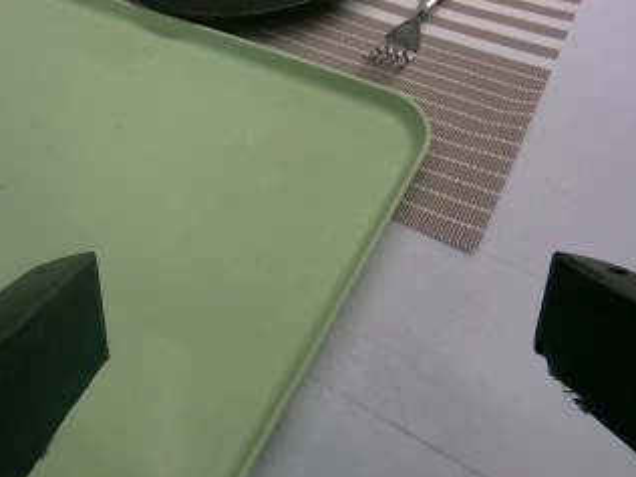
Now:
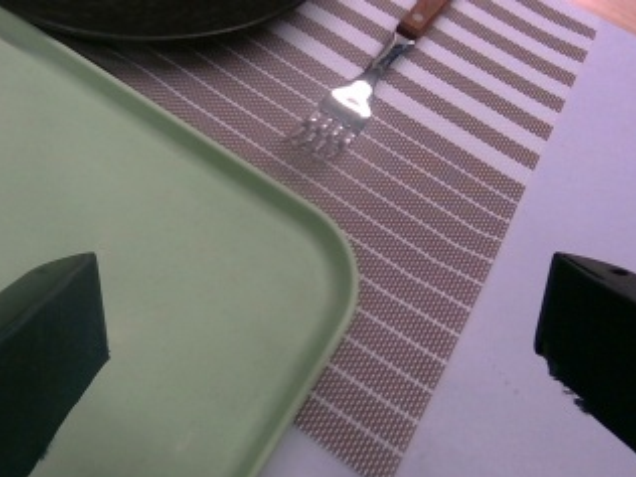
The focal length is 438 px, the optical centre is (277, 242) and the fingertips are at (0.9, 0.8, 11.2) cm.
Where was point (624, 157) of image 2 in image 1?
[634, 42]
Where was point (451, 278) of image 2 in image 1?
[501, 129]
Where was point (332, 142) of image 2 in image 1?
[398, 60]
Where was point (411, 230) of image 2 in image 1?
[464, 106]
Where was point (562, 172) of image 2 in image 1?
[580, 60]
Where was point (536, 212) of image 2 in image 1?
[562, 84]
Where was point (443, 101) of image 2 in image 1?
[475, 28]
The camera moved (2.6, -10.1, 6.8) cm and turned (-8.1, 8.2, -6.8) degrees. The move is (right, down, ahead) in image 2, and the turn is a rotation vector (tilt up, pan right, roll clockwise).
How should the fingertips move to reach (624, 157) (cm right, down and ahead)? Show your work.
Match in image 1: (634, 42)
Lens distortion: small
Corrected for the turn = (634, 42) rotated by (8.1, -8.2, 6.8) degrees = (582, 28)
Disparity in y = 28 − 157 = -129 px
Pixels from centre = 28 − 242 = -214 px
Depth = (focal length × move down − pixels from centre × move ahead) ÷ disparity = (438 × (-10.1) − (-214) × 6.8) ÷ (-129) = (-4423.8 − (-1455.2)) ÷ (-129) = -2968.6 ÷ (-129) = 23.0 cm
Right of the camera ≈ 18.5 cm
Down from the camera ≈ -4.5 cm
From the fingertips = (right, down, depth) − fingertips = (18.5, -4.5, 23.0) − (0.9, 0.8, 11.2) = (17.6, -5.3, 11.8) cm
Would closing now pinch that exact spot? no
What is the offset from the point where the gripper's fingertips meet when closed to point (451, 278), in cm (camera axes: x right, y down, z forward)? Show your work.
Match in image 1: (501, 129)
Lens distortion: small
Corrected for the turn = (501, 129) rotated by (8.1, -8.2, 6.8) degrees = (449, 93)
Disparity in y = 93 − 278 = -185 px
Pixels from centre = 93 − 242 = -149 px
Depth = (focal length × move down − pixels from centre × move ahead) ÷ disparity = (438 × (-10.1) − (-149) × 6.8) ÷ (-185) = (-4423.8 − (-1013.2)) ÷ (-185) = -3410.6 ÷ (-185) = 18.4 cm
Right of the camera = (x − centre x) × depth ÷ focal length = (451 − 277) × 18.4 ÷ 438 = 7.3 cm
Down from the camera = (y − centre y) × depth ÷ focal length = (278 − 242) × 18.4 ÷ 438 = 1.5 cm
From the fingertips = (right, down, depth) − fingertips = (7.3, 1.5, 18.4) − (0.9, 0.8, 11.2) = (6.4, 0.7, 7.2) cm
Would closing now pinch that exact spot? no
